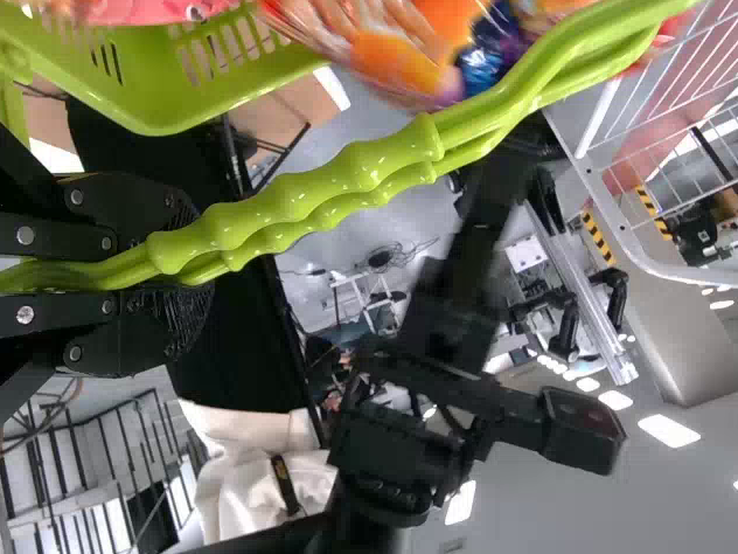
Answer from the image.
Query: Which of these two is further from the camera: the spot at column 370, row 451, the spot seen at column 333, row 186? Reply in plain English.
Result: Between the spot at column 370, row 451 and the spot seen at column 333, row 186, the object deeper in the scene is the spot at column 370, row 451.
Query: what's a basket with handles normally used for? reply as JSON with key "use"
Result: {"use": "holding and carrying items"}
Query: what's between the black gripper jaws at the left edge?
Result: The green basket handles are between the black gripper jaws.
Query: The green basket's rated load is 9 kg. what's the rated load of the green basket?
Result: 9 kg
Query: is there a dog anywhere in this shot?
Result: No, there's no dog in view.
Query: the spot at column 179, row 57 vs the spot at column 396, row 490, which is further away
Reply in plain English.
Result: Seen from the camera, of the spot at column 179, row 57 and the spot at column 396, row 490 the further one is the spot at column 179, row 57.
